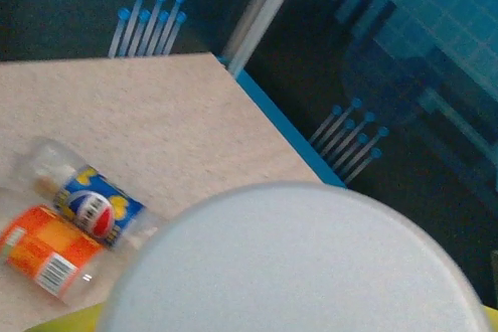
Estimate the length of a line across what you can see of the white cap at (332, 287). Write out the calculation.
Real size ≈ 5.0 cm
Edges: (115, 287), (471, 287)
Size in pixels = 471 - 115 = 356 px
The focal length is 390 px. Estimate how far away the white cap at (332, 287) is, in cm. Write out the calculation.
Depth = focal length * real size / size in pixels = 390 * 5.0 / 356 = 5.5 cm
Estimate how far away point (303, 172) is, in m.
0.719
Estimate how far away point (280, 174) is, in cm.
68.2
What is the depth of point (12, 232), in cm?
34.6
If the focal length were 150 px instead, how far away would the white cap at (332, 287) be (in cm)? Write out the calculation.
Depth = focal length * real size / size in pixels = 150 * 5.0 / 356 = 2.1 cm
